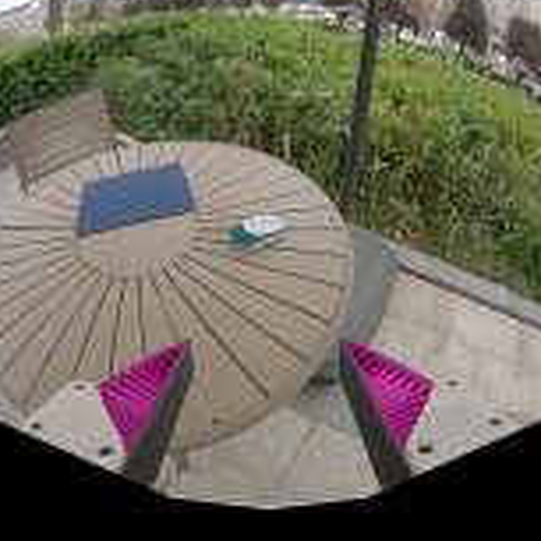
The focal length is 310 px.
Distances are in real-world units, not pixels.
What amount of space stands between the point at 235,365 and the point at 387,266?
116.5 centimetres

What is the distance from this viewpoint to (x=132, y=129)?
7.539 ft

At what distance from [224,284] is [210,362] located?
0.426ft

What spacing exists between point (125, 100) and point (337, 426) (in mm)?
2797

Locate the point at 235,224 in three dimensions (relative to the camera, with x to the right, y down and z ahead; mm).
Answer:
(-65, -84, 563)

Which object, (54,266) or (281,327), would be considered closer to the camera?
(281,327)

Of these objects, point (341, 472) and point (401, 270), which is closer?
point (341, 472)

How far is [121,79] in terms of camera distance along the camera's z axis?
6.949ft

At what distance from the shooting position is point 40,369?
1.059ft

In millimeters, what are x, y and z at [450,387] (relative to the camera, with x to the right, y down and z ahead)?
(68, 47, 98)

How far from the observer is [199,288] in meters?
0.456

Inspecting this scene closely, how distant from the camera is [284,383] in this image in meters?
0.361

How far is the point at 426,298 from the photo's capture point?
4.672 feet

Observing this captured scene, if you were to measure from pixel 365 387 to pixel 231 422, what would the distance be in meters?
0.259

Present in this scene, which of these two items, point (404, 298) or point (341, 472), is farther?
point (404, 298)

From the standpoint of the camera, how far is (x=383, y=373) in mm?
122

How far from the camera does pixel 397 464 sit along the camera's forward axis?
2.75 inches

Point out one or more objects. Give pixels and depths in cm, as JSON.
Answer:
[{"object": "dark blue mousepad", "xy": [136, 196], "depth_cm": 60.4}, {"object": "round slatted counter", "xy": [86, 312], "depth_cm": 40.1}, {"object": "mouse", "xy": [259, 231], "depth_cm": 50.8}]
